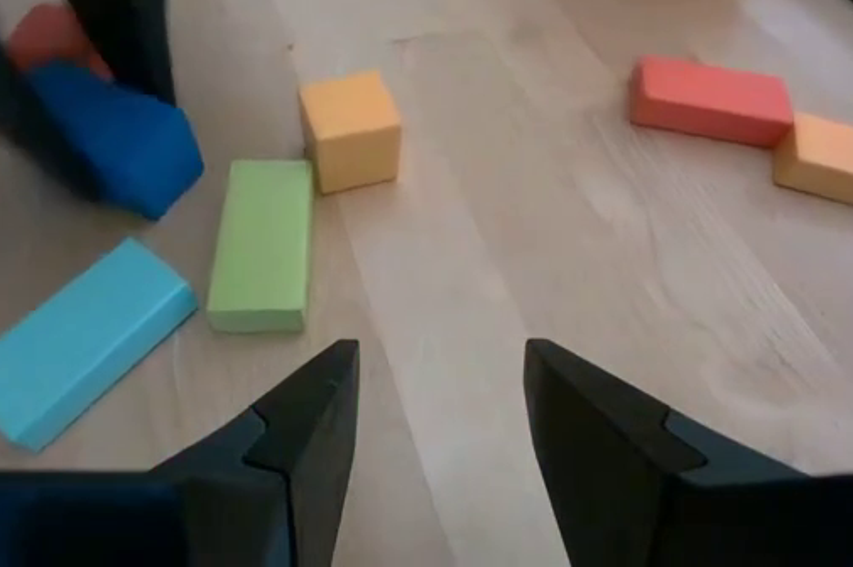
From the viewpoint of someone facing the lens, which side is the red block at [696, 100] on when compared to the green block at [257, 302], right or left?
left
In the horizontal range covered by the blue block at [46, 370] and the green block at [257, 302], is the blue block at [46, 370] at the right or left end?
left
Ranked by vertical place in the image, with rank 1 nearest the top edge, which of the green block at [257, 302] or the red block at [696, 100] has the lower-numbered rank?
the red block
If the image were rotated 180 degrees, which side would the blue block at [46, 370] be on, left or right?
right
Which has less clearance from the photo's bottom edge, the green block at [257, 302] or the red block at [696, 100]?
the green block
Suppose the red block at [696, 100] gets bumped rightward in the photo. Does that move it toward the centre?
no
